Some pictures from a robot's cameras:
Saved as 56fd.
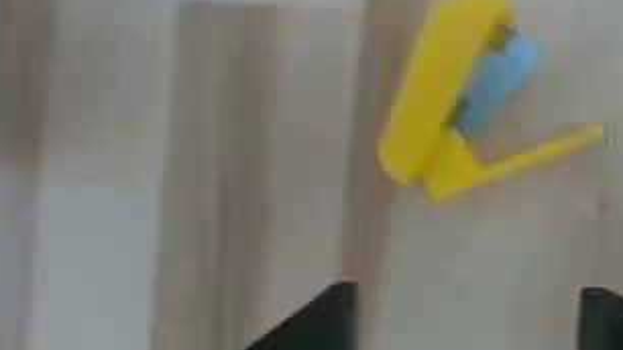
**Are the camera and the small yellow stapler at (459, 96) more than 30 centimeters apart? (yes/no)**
no

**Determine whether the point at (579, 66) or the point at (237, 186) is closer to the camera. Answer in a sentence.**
The closer one is the point at (579, 66).

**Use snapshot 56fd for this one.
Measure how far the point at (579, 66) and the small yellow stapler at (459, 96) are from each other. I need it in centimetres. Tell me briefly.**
Best guess: 2.8 centimeters.

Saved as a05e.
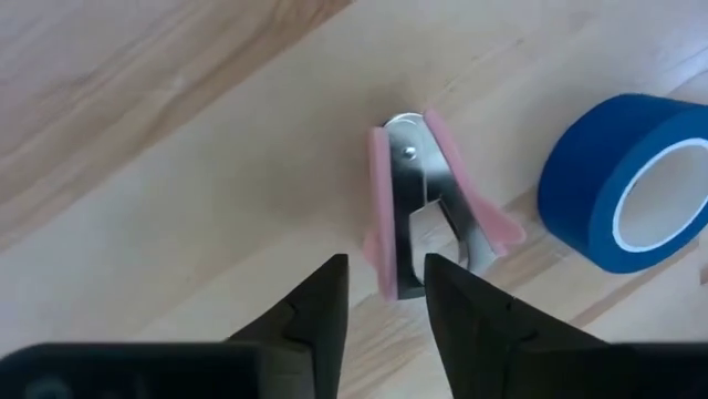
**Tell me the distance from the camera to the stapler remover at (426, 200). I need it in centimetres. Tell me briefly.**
10.6 centimeters from the camera.

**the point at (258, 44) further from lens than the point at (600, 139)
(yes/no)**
no

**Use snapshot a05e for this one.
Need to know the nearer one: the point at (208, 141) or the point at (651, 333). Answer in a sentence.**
That would be the point at (208, 141).

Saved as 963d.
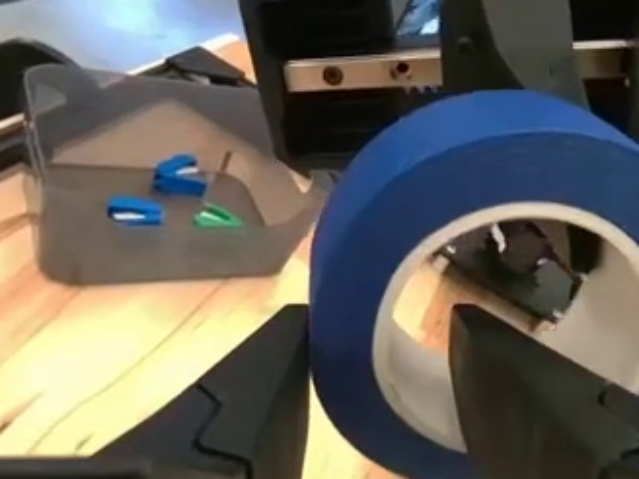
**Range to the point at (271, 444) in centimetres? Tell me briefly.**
Somewhere near 6.9 centimeters.

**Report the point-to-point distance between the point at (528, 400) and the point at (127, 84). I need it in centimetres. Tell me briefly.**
Looks like 44.1 centimeters.

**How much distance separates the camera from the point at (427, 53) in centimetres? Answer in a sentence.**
It's 17.8 centimeters away.

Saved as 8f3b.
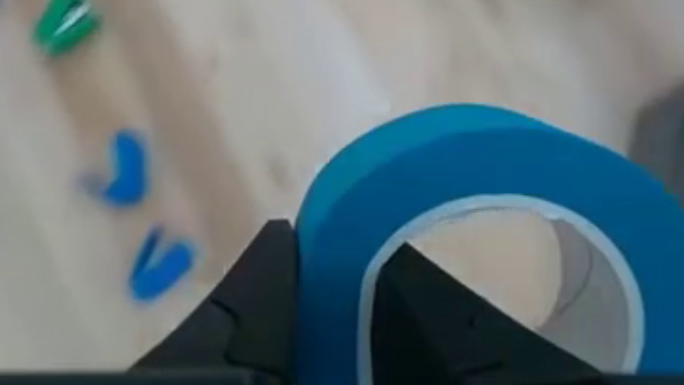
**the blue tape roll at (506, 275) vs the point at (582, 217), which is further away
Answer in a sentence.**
That would be the blue tape roll at (506, 275).

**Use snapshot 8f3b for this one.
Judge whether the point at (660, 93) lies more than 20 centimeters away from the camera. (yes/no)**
yes

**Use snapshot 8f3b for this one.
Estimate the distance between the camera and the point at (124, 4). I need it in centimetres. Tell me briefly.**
Roughly 36.1 centimeters.

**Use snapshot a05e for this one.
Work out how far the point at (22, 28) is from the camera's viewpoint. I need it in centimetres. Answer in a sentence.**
That's 7.7 centimeters.

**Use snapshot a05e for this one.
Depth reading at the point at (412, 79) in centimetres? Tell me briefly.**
Roughly 10.4 centimeters.

